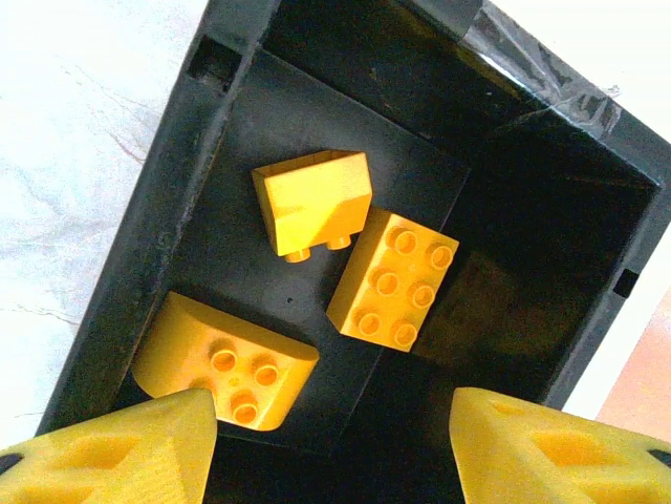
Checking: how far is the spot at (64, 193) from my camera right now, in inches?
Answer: 5.2
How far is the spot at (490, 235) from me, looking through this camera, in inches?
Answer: 6.1
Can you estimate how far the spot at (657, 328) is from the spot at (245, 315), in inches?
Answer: 8.9
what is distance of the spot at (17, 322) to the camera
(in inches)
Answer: 5.5
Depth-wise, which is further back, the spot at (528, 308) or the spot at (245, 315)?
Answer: spot at (245, 315)
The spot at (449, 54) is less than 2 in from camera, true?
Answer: Nope.
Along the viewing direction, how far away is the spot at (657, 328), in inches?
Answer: 8.9
